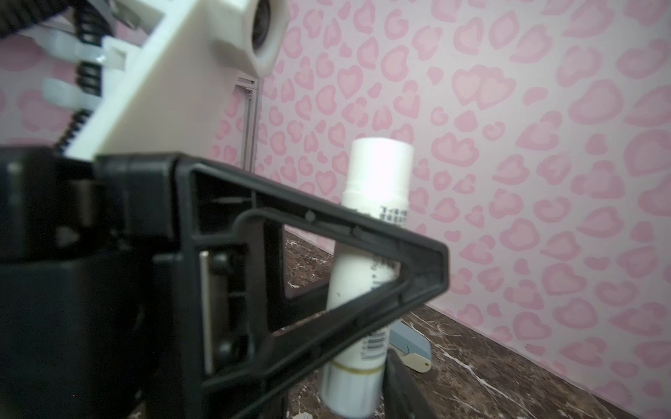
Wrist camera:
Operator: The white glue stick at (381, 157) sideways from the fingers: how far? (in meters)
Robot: Right by 0.017 meters
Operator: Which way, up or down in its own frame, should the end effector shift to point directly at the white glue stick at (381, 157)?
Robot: Up
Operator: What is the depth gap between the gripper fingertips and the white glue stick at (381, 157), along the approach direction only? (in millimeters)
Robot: 17 millimeters
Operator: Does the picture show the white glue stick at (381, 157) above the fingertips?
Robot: Yes
